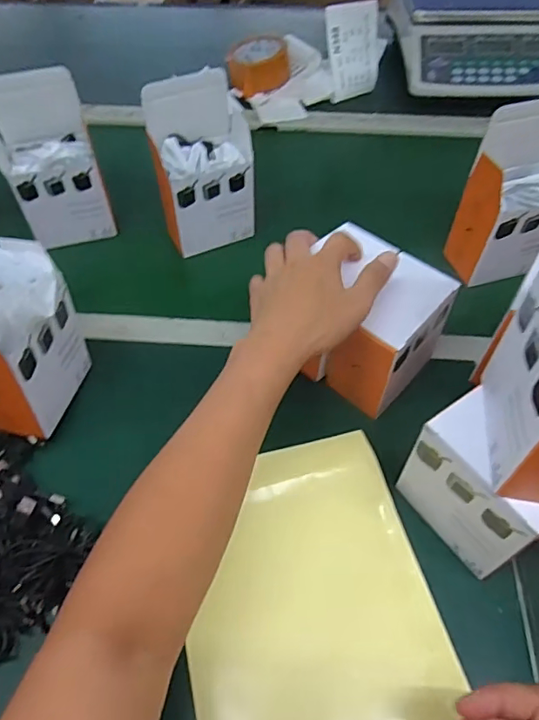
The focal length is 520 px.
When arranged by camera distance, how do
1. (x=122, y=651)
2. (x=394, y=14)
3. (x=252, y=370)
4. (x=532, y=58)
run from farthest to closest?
(x=394, y=14) → (x=532, y=58) → (x=252, y=370) → (x=122, y=651)

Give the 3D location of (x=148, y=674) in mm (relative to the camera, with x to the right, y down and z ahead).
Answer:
(-64, 165, 275)

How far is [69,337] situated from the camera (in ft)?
1.594

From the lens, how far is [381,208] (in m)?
0.887

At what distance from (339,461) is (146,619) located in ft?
0.780

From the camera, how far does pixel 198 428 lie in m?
0.338

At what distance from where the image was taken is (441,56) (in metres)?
0.775

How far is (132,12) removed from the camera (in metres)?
1.065

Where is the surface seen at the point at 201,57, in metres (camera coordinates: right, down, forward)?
(-0.153, -0.680, 1.149)

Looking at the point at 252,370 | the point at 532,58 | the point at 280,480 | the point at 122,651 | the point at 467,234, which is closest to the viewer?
the point at 122,651

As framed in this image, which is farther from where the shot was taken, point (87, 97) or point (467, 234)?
point (87, 97)

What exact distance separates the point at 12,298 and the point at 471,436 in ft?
1.137

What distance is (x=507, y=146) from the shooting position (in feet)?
1.748

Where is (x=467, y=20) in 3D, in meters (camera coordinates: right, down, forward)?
(0.293, -0.503, 0.766)

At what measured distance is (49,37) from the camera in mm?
1012

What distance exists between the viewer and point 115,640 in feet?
0.891

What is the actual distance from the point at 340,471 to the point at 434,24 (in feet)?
2.270

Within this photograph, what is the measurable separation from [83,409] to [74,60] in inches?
35.10

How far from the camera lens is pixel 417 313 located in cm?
44.3

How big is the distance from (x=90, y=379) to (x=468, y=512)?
37.8cm

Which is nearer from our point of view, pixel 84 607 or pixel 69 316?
pixel 84 607

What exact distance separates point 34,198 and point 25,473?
316mm

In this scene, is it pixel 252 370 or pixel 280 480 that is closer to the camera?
pixel 252 370
